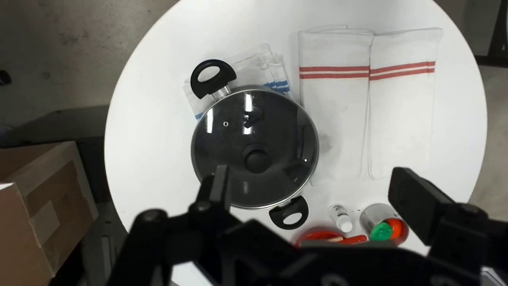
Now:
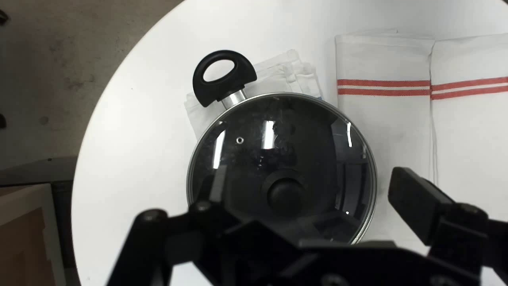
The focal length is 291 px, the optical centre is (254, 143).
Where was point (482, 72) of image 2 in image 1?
[409, 59]
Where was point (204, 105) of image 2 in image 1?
[199, 98]
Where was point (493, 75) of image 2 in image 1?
[417, 61]
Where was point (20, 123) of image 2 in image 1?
[24, 78]
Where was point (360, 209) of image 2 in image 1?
[307, 165]
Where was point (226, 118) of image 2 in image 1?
[215, 108]
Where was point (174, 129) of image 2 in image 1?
[176, 106]
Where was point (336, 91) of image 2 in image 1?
[298, 76]
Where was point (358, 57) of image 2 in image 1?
[315, 49]
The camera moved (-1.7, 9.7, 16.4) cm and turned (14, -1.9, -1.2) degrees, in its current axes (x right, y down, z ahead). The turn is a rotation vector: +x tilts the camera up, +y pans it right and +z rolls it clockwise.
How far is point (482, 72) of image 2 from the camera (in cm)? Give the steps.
Same point in image 1: (409, 59)
Lens distortion: small
Corrected for the turn = (409, 59) rotated by (-14, 1.9, 1.2) degrees = (416, 135)
Parallax in x = 416 - 482 = -66 px
Pixels from centre = 416 - 254 = 162 px
Depth = (focal length · move right - pixels from centre · move ahead) / parallax = (291 · (-1.7) - 162 · 16.4) / (-66) = (-494.7 - 2656.8) / (-66) = -3151.5 / (-66) = 47.8 cm
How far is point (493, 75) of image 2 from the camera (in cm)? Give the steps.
Same point in image 1: (417, 61)
Lens distortion: small
Corrected for the turn = (417, 61) rotated by (-14, 1.9, 1.2) degrees = (425, 137)
Parallax in x = 425 - 493 = -68 px
Pixels from centre = 425 - 254 = 171 px
Depth = (focal length · move right - pixels from centre · move ahead) / parallax = (291 · (-1.7) - 171 · 16.4) / (-68) = (-494.7 - 2804.4) / (-68) = -3299.1 / (-68) = 48.5 cm
